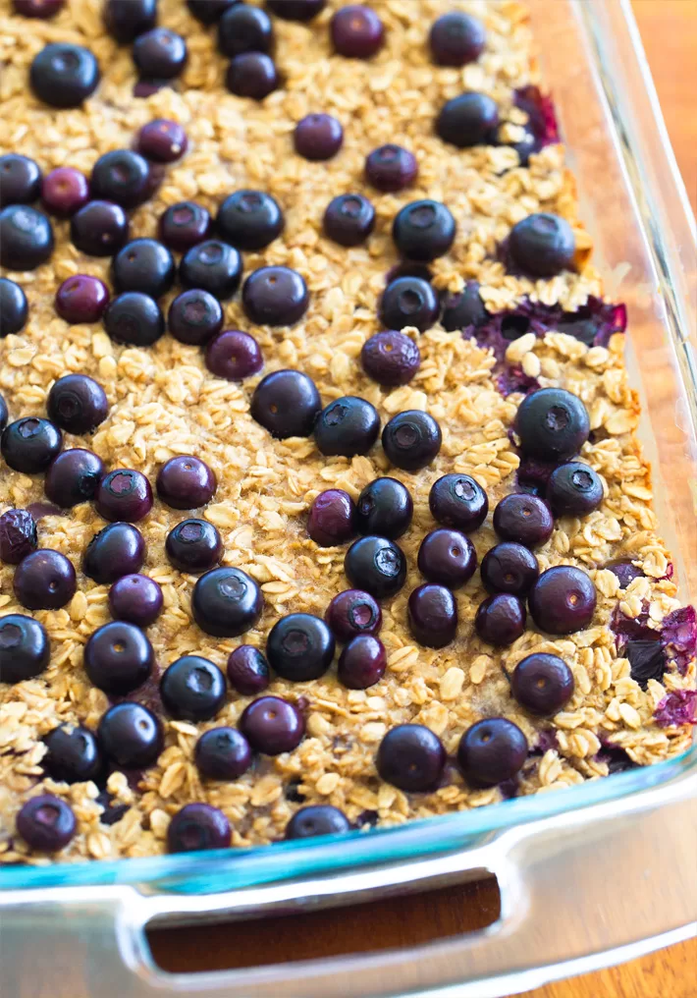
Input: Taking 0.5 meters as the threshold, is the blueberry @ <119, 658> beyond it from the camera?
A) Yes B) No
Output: B)
